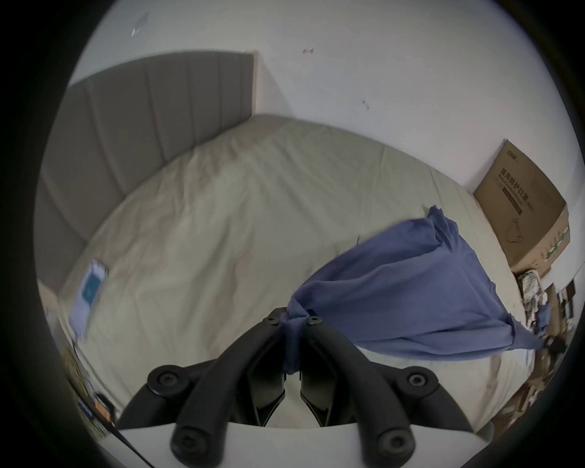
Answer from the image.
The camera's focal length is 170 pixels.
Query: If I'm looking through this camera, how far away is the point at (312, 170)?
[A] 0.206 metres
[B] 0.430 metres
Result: B
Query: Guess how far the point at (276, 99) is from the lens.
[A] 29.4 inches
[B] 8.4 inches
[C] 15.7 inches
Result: A
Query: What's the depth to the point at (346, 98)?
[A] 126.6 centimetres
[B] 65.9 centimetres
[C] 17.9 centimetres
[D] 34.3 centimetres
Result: B
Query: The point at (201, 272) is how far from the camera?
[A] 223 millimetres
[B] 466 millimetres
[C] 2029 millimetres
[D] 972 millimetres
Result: A
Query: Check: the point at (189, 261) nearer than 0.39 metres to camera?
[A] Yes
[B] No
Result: A
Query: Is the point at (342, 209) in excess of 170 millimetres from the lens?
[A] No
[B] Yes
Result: B
